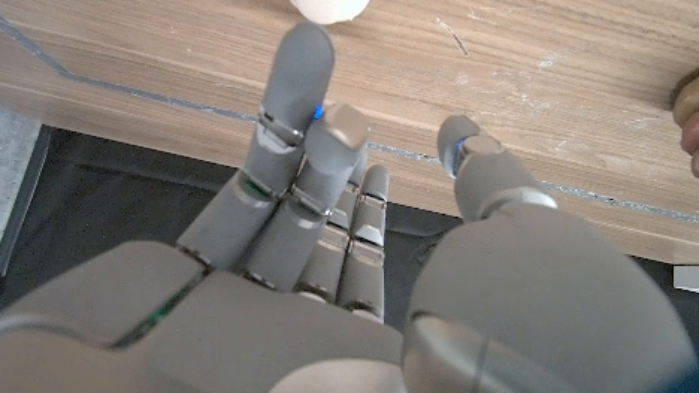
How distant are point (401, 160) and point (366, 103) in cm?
13.5

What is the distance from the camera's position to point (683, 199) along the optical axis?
15.27 inches

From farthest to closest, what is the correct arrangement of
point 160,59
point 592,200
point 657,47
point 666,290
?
point 666,290, point 592,200, point 160,59, point 657,47

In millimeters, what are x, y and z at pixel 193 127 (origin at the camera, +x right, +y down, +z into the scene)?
(-214, -86, 456)

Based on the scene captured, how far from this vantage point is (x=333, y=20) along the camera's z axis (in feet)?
0.58

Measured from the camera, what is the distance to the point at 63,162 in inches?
23.74

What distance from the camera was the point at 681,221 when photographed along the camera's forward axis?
458 millimetres

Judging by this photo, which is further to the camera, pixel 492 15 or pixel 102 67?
pixel 102 67

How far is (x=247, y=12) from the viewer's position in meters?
0.23

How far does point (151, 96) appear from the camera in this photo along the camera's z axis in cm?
37.9

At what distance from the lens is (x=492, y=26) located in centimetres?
20.0

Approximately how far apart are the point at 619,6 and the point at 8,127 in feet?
2.64

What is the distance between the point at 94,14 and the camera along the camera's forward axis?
0.26 meters

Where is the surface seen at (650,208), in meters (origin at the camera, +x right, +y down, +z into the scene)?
(0.380, 0.015, 0.431)

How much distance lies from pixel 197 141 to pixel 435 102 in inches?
14.92

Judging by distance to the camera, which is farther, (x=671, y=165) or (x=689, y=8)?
(x=671, y=165)

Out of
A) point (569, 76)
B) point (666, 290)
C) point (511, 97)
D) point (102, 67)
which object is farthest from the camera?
point (666, 290)

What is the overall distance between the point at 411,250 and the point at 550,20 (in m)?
0.49

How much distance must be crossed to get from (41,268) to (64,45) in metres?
0.45

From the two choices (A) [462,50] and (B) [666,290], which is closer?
(A) [462,50]

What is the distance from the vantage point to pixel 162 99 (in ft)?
1.25

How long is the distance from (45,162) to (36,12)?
0.46 meters

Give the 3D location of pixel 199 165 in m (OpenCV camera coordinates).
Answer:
(-0.278, -0.052, 0.612)
